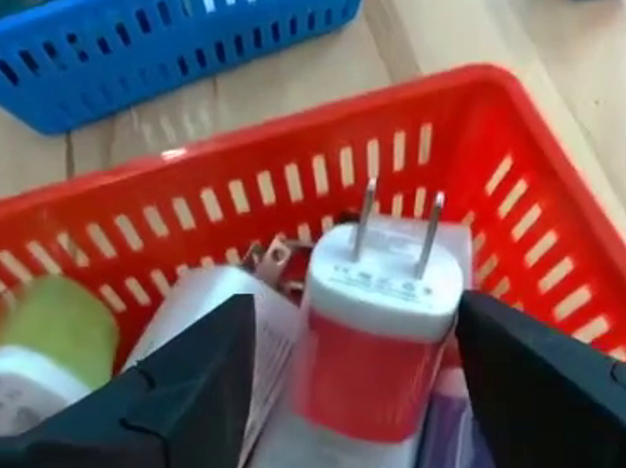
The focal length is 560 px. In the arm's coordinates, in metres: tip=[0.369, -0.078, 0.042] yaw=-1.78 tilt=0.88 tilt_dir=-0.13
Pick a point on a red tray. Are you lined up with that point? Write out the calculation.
Red tray: pixel (575, 282)
Going straight down, the gripper lands at: (368, 321)
Gap right in the picture ≈ 0.047 m
Gap up in the picture ≈ 0.012 m
Picture right, in the arm's axes = (cos(yaw), sin(yaw)) = (cos(-1.78), sin(-1.78)) = (-0.208, -0.978)
Picture up, in the arm's axes = (-sin(yaw), cos(yaw)) = (0.978, -0.208)
Move = gap right × picture right + gap up × picture up = 0.047 × (-0.208, -0.978) + 0.012 × (0.978, -0.208) = (0.002, -0.048) m
Target = tip + move = (0.369, -0.078) + (0.002, -0.048) = (0.371, -0.126) m
Length of the move = √(0.002² + (-0.048)²) = 0.048 m
Lined up (within 0.02 m)? 0.048 ≥ 0.02, so no
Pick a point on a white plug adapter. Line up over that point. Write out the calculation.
White plug adapter: pixel (360, 351)
Going straight down, the gripper lands at: (368, 321)
Gap right in the picture ≈ -0.002 m
Gap up in the picture ≈ -0.006 m
Picture right, in the arm's axes = (cos(yaw), sin(yaw)) = (cos(-1.78), sin(-1.78)) = (-0.208, -0.978)
Picture up, in the arm's axes = (-sin(yaw), cos(yaw)) = (0.978, -0.208)
Move = gap right × picture right + gap up × picture up = -0.002 × (-0.208, -0.978) + (-0.006) × (0.978, -0.208) = (-0.005, 0.003) m
Target = tip + move = (0.369, -0.078) + (-0.005, 0.003) = (0.364, -0.075) m
Length of the move = √((-0.005)² + 0.003²) = 0.006 m
Already lined up (within 0.02 m)? 0.006 < 0.02, so yes
